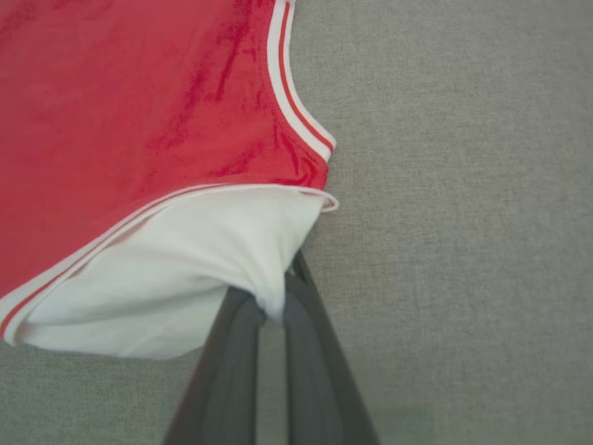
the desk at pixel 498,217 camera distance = 7.1 inches
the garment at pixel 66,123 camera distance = 7.7 inches
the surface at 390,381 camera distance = 6.3 inches
